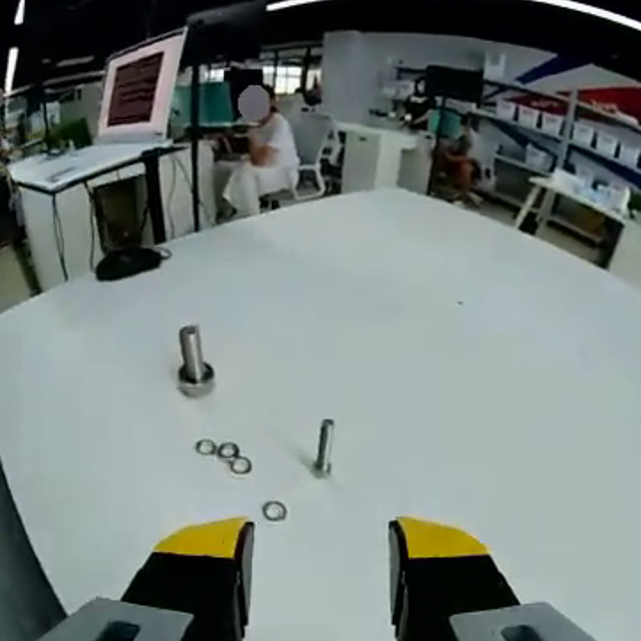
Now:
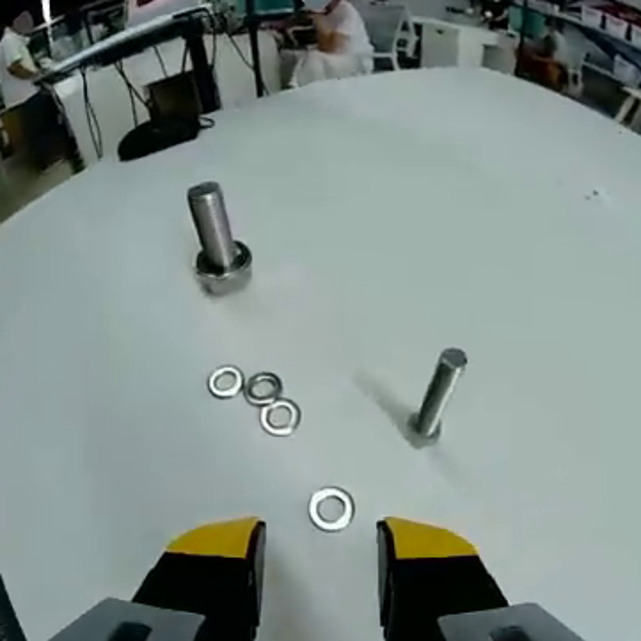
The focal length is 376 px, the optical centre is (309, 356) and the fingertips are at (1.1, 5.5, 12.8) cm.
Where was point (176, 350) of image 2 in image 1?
[168, 430]
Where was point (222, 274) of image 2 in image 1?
[196, 384]
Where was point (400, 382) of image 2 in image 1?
[308, 444]
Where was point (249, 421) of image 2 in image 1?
[220, 470]
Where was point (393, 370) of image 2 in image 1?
[308, 432]
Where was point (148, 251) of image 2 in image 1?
[137, 362]
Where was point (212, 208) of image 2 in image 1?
[193, 343]
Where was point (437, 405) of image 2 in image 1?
[325, 450]
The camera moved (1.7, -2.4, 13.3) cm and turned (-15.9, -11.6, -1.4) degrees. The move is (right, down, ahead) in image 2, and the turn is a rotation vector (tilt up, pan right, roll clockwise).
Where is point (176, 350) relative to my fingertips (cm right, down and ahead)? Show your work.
In image 1: (168, 430)
Lens distortion: too large to triangulate
Depth: about 20.2 cm
Right of the camera: about -7.5 cm
Down from the camera: about -0.3 cm
Offset = (right, down, depth) - fingertips = (-7.5, -0.3, 20.2) - (1.1, 5.5, 12.8) = (-8.6, -5.8, 7.4) cm
If I closed now, would that point be between the fingertips? no
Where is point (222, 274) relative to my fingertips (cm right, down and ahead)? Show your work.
In image 1: (196, 384)
Lens distortion: small
Corrected for the turn = (196, 384) rotated by (15.9, 11.6, 1.4) degrees = (275, 277)
Shift in x = 275 - 222 = 53 px
Pixels from centre = 275 - 309 = -34 px
Depth = (focal length * move right - pixels from centre * move ahead) / shift = (376 * 1.7 - (-34) * 13.3) / 53 = (639.2 - (-452.2)) / 53 = 1091.4 / 53 = 20.6 cm
Right of the camera: about -4.9 cm
Down from the camera: about -4.7 cm
Offset = (right, down, depth) - fingertips = (-4.9, -4.7, 20.6) - (1.1, 5.5, 12.8) = (-6.0, -10.2, 7.8) cm
If I closed now, would that point be between the fingertips? no
